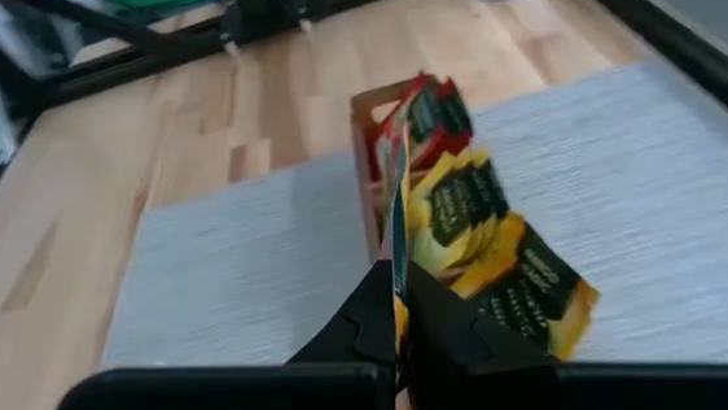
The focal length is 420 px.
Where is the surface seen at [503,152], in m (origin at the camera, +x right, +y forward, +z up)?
(0.112, 0.338, 0.042)

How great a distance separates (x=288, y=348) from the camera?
10.94 inches

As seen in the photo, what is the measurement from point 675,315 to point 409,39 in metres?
0.375

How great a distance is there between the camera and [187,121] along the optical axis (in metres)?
0.492

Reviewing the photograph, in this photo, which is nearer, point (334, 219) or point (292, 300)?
point (292, 300)

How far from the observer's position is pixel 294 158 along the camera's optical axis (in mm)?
400

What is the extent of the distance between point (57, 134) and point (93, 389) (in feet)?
2.166

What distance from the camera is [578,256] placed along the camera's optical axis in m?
0.267

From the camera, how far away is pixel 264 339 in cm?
28.6

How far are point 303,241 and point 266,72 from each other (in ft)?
0.912

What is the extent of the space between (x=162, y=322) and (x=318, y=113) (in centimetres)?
24.3

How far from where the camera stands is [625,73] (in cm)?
35.9

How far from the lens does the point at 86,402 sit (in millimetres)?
35

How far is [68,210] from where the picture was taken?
1.439 ft

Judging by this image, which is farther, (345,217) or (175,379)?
(345,217)

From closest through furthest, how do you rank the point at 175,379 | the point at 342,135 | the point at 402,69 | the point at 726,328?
the point at 175,379
the point at 726,328
the point at 342,135
the point at 402,69

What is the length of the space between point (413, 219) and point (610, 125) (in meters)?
0.188

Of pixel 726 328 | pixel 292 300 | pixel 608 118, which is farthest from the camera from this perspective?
pixel 608 118

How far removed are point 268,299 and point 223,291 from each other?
41 millimetres

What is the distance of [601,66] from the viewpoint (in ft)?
1.221

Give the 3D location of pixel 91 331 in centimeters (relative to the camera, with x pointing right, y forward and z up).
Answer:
(-21.6, 32.8, -10.0)

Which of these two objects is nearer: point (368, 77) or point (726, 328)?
point (726, 328)

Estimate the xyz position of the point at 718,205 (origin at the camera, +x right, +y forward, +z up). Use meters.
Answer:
(0.224, 0.264, 0.000)
